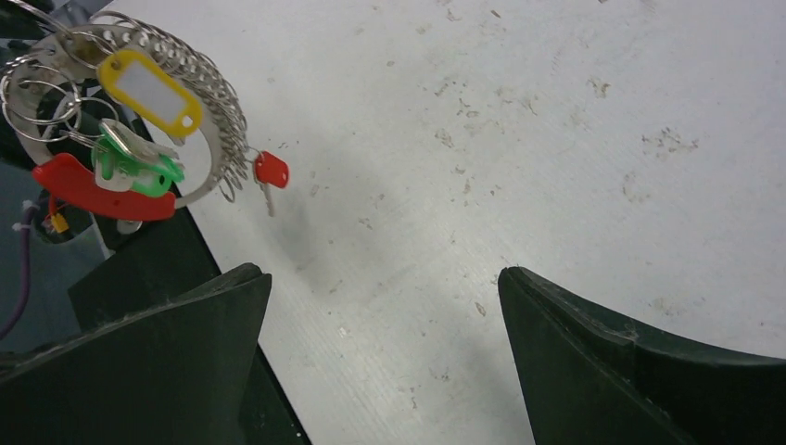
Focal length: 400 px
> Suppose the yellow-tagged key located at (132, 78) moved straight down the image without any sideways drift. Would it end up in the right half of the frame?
no
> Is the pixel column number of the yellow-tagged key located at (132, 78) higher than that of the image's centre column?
no
